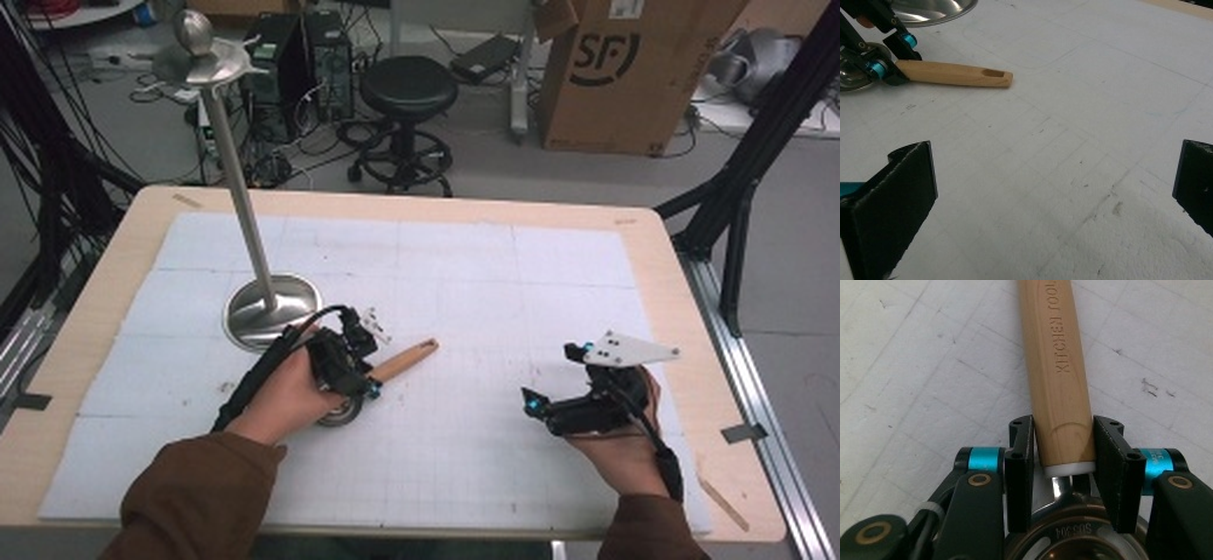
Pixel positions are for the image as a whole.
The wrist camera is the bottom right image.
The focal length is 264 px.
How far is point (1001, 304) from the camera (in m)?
0.12
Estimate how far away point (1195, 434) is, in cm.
11.3
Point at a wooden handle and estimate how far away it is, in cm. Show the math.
Pixel: (1057, 358)
Edge pixels: (1029, 380), (1086, 372)
Apparent span = sqrt((1086 - 1029)^2 + (380 - 372)^2) = 58 px
Physical span: about 2.0 cm
Depth = focal length * physical span / apparent span = 264 * 2.0 / 58 = 9.1 cm
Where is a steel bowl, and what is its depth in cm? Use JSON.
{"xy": [1079, 553], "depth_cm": 8.4}
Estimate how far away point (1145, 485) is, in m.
0.07
